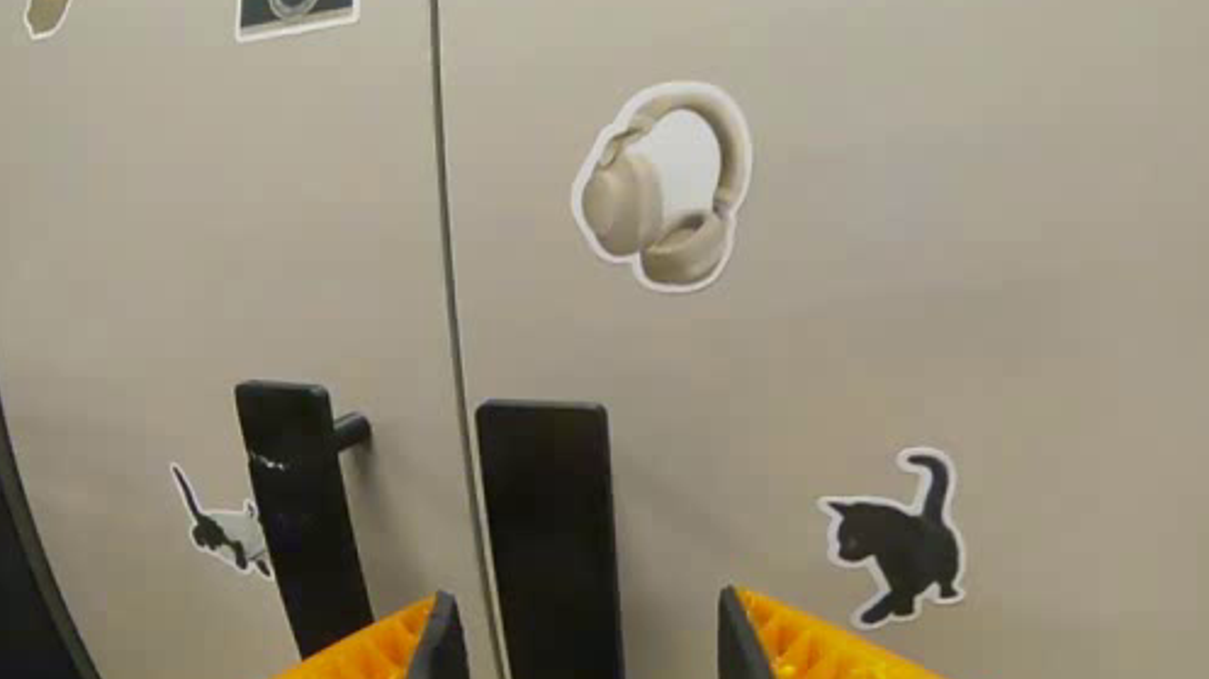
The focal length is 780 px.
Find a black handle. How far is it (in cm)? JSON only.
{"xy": [297, 431], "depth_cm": 18.9}
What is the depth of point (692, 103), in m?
0.185
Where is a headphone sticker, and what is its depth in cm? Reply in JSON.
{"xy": [677, 249], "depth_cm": 18.8}
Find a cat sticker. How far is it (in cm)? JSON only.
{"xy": [893, 541], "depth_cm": 17.5}
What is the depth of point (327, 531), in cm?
19.0
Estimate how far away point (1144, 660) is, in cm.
14.7
